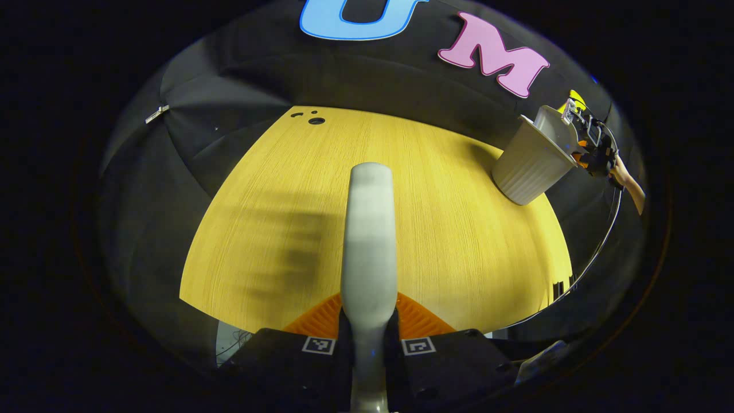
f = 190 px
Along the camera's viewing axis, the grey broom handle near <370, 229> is 12 centimeters out.
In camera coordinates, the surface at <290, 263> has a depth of 26 centimeters.
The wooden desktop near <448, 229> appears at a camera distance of 33 centimeters.
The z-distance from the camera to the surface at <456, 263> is 29 centimeters.
